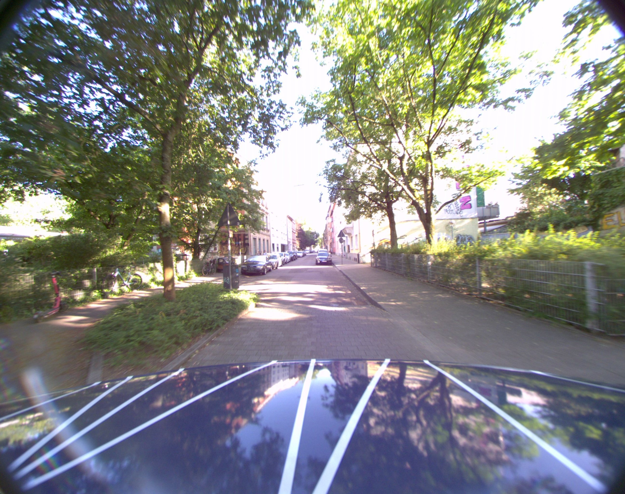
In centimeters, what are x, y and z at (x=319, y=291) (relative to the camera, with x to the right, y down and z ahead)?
(26, 181, 949)

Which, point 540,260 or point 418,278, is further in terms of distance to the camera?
point 418,278

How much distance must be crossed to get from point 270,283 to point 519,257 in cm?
1037

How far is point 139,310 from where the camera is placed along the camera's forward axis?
18.3 ft

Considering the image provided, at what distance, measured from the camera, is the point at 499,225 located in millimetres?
22328

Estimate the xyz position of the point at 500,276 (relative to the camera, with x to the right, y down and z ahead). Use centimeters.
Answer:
(433, 62, 509)

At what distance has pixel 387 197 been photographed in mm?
14344

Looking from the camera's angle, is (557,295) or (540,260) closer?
(557,295)

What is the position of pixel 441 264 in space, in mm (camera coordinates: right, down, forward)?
(4647, 556, 7990)

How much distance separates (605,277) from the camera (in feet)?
10.7

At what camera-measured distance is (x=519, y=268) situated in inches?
183

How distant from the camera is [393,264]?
13011 mm

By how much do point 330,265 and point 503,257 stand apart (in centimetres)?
1886

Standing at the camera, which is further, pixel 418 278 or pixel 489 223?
pixel 489 223

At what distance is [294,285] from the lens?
36.6 ft

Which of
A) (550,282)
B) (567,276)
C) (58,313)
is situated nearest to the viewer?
(567,276)

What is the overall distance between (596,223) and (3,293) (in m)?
24.2

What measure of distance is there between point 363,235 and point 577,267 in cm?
1734

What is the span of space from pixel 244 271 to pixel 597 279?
50.1 feet

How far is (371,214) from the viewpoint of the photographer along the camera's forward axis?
17.3m

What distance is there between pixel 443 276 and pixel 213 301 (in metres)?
7.22

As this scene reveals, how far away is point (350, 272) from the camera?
1541cm

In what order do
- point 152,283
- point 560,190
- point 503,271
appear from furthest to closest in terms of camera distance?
1. point 560,190
2. point 152,283
3. point 503,271
